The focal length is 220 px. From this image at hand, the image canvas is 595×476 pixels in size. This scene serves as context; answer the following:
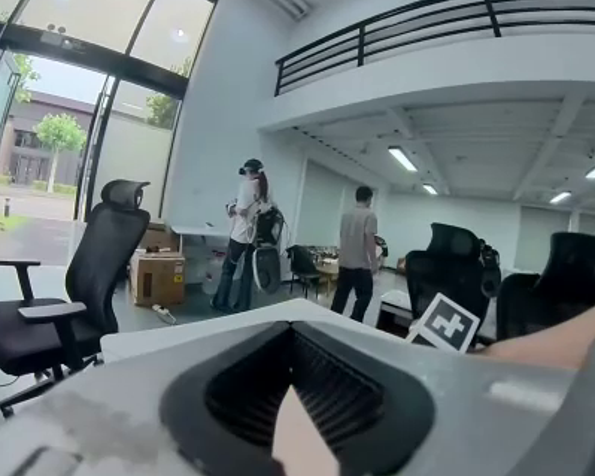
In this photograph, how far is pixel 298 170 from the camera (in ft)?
12.21

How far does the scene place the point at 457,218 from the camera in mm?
4530

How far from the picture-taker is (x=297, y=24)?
2.74 m

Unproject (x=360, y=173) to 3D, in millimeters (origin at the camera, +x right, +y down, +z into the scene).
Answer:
(1448, -1443, 4920)

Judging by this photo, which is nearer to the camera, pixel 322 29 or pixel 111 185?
pixel 111 185

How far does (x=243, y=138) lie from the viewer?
2.89 m

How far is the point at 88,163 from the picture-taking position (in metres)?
1.88

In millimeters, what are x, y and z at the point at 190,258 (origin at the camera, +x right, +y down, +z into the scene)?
(-1234, 264, 2451)

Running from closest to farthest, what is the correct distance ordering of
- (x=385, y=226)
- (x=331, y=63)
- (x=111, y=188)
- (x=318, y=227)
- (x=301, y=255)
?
(x=111, y=188)
(x=331, y=63)
(x=301, y=255)
(x=318, y=227)
(x=385, y=226)

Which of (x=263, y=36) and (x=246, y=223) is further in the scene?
(x=263, y=36)

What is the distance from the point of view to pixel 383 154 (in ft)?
12.77

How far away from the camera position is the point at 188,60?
226.0 centimetres

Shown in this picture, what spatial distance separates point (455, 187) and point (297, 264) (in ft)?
13.44

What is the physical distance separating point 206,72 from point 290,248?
288.2 centimetres

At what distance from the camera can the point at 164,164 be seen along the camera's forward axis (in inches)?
97.68

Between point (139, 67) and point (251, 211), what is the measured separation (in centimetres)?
229.9

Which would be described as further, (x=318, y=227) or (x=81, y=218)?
(x=318, y=227)

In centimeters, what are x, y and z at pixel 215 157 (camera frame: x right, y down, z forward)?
(-107.6, -104.4, 270.0)

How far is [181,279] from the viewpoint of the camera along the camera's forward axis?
203.8 centimetres

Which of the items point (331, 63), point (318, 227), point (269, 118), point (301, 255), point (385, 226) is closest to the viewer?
point (331, 63)

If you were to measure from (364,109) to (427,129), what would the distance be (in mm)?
1157

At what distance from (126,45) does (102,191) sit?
240.2 cm

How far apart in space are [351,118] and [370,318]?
2.71m
